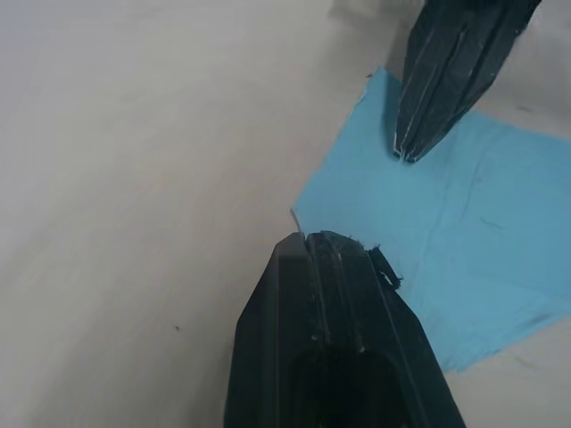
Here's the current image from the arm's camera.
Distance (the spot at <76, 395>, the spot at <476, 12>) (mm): 162
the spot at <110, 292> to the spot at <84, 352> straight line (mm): 17
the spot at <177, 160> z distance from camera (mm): 128
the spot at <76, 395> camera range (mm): 86
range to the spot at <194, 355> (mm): 91
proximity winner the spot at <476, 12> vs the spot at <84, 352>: spot at <84, 352>
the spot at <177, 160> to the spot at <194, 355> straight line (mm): 69
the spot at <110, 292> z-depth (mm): 100
